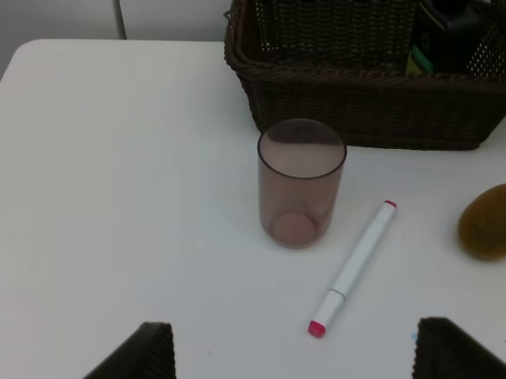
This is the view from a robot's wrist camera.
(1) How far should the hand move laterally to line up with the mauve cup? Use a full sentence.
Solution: I need to move sideways to line up with the mauve cup, and the move is 16mm to the right.
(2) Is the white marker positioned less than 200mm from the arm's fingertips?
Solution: no
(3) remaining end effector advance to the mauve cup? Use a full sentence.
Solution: Along the tool axis, the mauve cup sits beyond the tool tip by 315mm.
